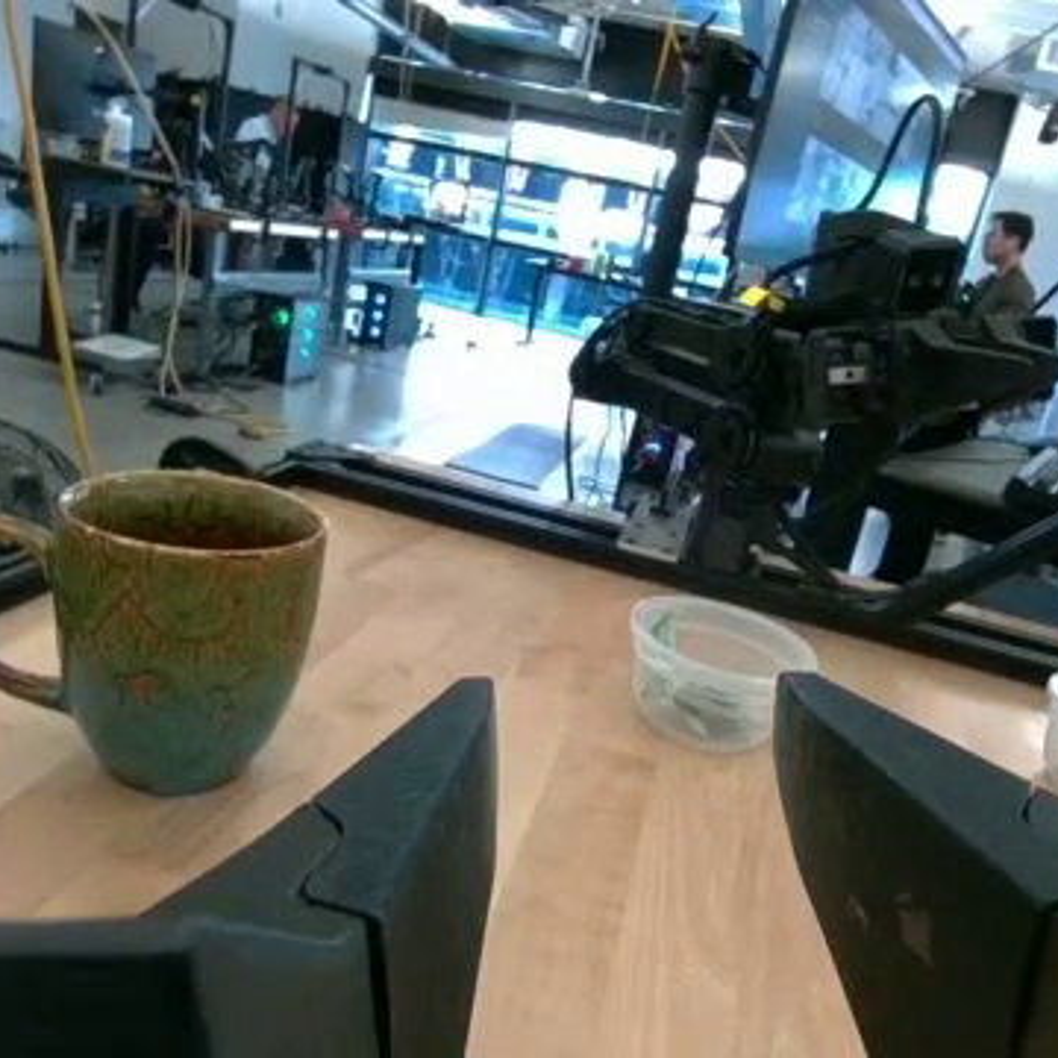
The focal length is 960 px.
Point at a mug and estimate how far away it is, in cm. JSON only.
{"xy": [177, 553], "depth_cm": 34.1}
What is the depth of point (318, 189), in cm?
522.2
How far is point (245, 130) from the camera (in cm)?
491.9
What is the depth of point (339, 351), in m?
5.738
